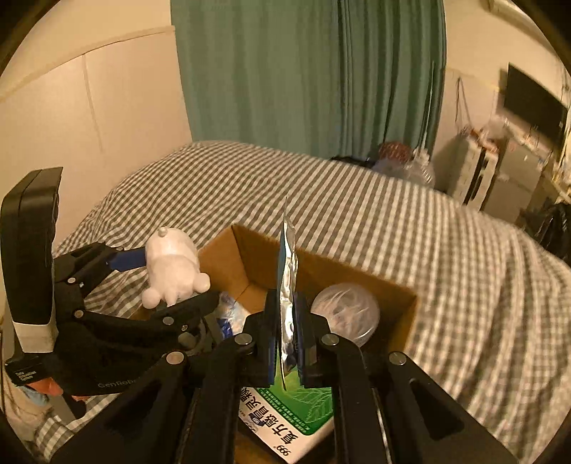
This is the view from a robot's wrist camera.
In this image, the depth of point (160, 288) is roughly 13.0 cm.
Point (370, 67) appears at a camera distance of 119.9 cm.
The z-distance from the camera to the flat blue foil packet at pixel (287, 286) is 10.2 cm.
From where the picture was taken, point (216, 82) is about 71.4 cm away.
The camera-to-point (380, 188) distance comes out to 38.2 cm.
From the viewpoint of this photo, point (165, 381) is 5.1 cm away.
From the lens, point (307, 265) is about 20.2 cm away.
